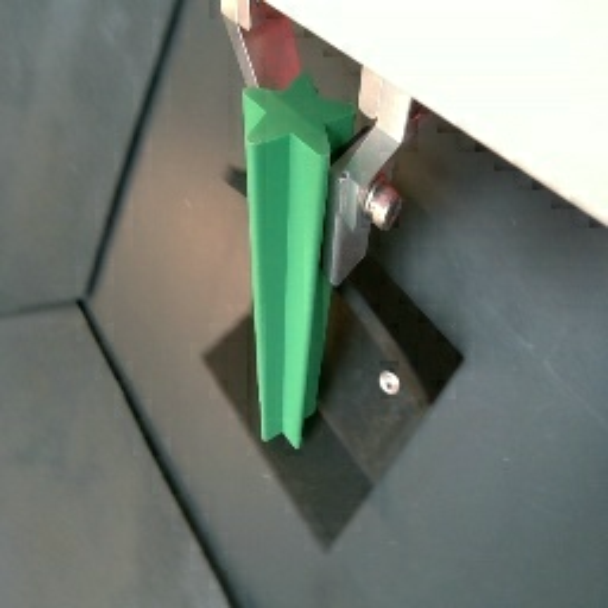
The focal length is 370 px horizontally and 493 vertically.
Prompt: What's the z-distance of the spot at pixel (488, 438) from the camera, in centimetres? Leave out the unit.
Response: 19.0

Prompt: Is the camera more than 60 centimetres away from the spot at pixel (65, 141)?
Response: No

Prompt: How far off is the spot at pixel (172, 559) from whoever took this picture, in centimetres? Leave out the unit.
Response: 29.7

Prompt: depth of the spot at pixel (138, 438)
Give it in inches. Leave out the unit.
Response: 13.2

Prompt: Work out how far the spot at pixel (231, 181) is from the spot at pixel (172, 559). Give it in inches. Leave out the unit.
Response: 9.6

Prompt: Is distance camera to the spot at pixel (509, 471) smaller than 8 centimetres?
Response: No

